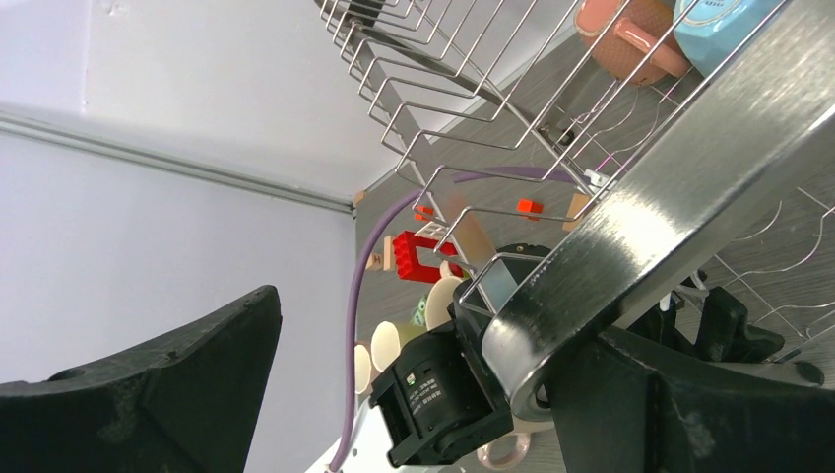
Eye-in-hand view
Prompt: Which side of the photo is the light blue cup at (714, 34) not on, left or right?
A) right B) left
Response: B

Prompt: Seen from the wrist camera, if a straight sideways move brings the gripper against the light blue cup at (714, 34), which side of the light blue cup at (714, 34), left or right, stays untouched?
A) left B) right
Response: B

